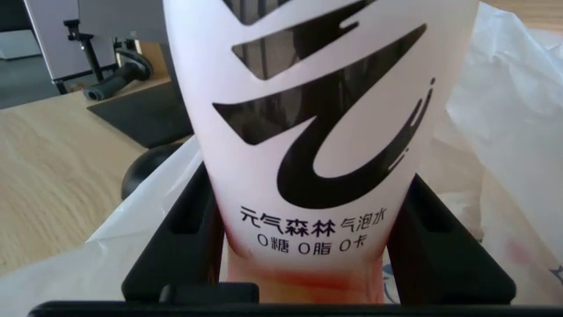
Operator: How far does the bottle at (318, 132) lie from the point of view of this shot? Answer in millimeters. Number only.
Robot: 58
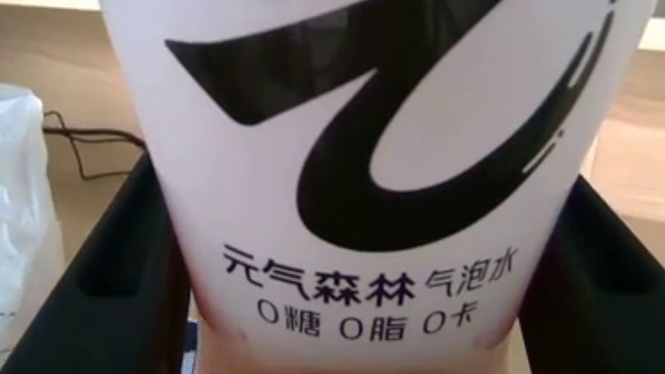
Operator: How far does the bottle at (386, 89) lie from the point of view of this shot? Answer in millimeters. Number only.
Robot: 58
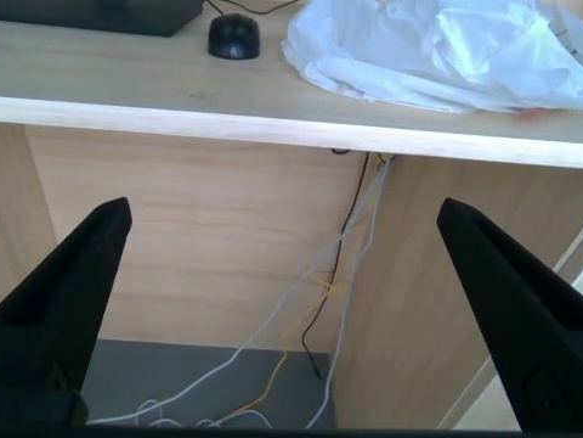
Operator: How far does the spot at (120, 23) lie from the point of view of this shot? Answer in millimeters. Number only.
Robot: 414
